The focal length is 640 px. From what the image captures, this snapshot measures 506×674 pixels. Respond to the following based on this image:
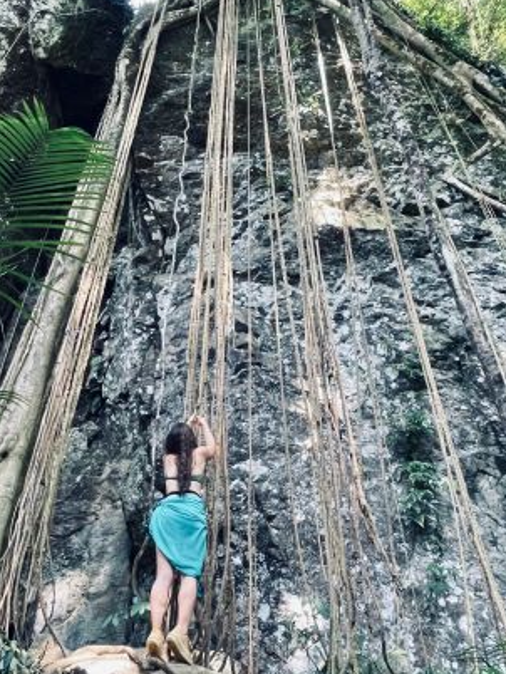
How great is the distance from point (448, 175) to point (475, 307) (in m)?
1.47

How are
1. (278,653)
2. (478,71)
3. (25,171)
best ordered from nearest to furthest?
(25,171) < (278,653) < (478,71)

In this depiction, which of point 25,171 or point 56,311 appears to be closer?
point 25,171

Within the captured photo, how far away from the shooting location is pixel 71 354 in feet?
7.96

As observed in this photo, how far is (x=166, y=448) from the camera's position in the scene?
7.14ft

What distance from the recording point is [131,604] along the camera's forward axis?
2.69m

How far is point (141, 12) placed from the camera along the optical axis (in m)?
4.36

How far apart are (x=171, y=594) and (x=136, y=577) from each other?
74 centimetres

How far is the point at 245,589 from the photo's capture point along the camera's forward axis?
2561mm

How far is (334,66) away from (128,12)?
1586 mm

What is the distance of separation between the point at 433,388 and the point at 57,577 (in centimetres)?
189

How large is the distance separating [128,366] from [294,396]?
92 centimetres

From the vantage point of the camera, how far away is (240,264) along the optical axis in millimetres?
3535

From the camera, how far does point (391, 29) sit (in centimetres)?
404

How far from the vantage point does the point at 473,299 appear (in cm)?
249

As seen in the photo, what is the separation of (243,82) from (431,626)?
3.46 m

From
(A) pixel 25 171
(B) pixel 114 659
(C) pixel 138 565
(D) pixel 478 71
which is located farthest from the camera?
(D) pixel 478 71

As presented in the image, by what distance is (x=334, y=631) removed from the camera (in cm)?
176

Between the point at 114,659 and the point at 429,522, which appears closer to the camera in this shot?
the point at 114,659

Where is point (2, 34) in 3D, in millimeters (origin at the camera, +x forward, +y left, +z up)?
(3727, 1525, 1841)

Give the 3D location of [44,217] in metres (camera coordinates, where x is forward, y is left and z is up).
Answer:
(1.40, 0.47, 0.27)

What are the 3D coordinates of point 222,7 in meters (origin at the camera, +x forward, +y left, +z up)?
(3.19, 0.16, 1.68)

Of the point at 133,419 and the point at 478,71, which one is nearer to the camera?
the point at 133,419
